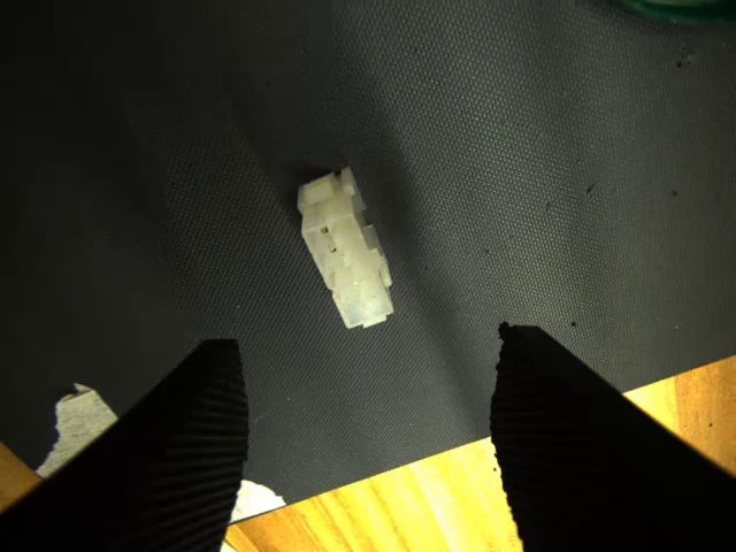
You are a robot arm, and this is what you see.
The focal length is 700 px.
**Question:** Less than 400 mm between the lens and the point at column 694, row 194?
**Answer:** yes

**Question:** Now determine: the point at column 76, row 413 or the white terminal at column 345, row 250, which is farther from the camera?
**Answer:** It would be the point at column 76, row 413.

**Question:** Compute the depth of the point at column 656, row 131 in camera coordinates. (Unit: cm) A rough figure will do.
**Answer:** Looks like 16 cm.

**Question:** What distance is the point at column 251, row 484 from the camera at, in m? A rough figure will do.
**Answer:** That's 0.20 m.

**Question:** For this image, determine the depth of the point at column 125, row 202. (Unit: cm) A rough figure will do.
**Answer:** Its depth is about 16 cm.

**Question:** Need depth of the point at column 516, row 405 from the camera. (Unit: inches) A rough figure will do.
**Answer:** It's about 4 in away.

